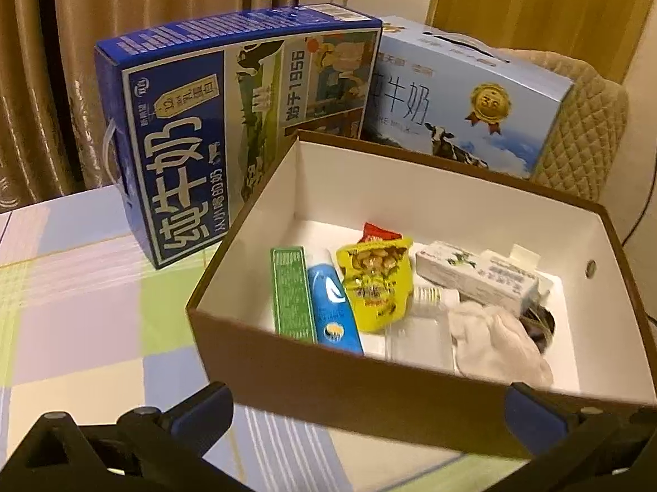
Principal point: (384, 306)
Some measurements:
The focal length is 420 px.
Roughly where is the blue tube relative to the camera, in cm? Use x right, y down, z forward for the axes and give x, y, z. (-3.2, 3.1, 37.5)
